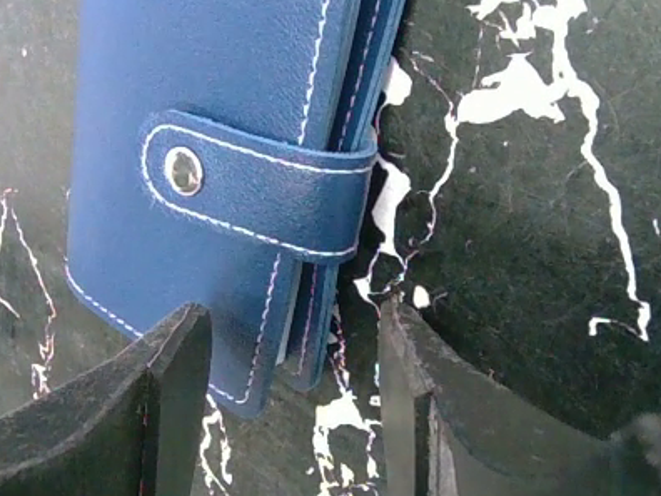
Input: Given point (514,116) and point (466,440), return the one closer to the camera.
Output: point (466,440)
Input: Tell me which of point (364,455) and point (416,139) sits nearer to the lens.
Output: point (416,139)
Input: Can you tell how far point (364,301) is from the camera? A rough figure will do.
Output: approximately 16 cm
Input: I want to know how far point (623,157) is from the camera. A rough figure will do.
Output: approximately 12 cm
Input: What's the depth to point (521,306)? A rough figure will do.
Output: approximately 14 cm
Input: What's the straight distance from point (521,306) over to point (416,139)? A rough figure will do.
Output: approximately 4 cm
